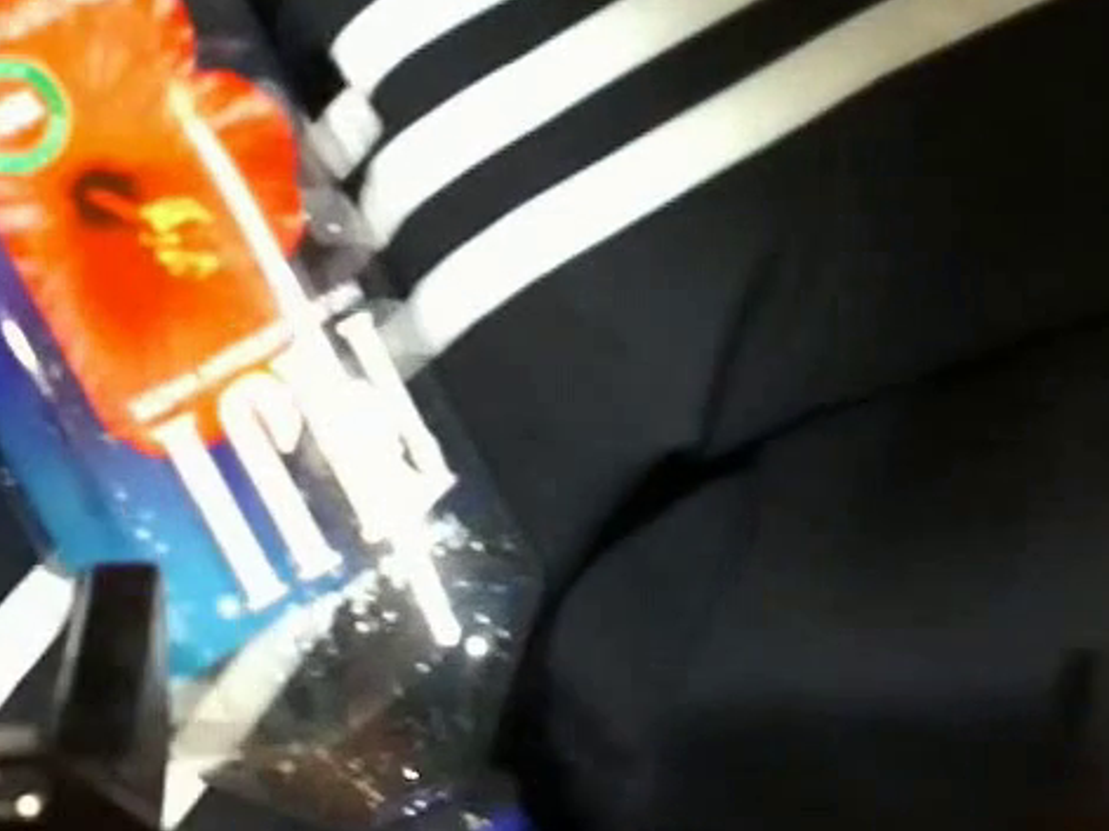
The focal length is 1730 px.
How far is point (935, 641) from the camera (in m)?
0.247
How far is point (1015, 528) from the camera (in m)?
0.247
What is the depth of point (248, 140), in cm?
24.8
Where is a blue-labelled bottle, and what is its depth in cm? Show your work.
Pixel: (116, 238)
Edges: (42, 539), (401, 346)
Apparent span = √((401 − 42)² + (539 − 346)²) = 408 px
Actual span ≈ 6.1 cm
Distance from the camera = focal length × actual span / apparent span = 1730 × 6.1 / 408 = 25.9 cm
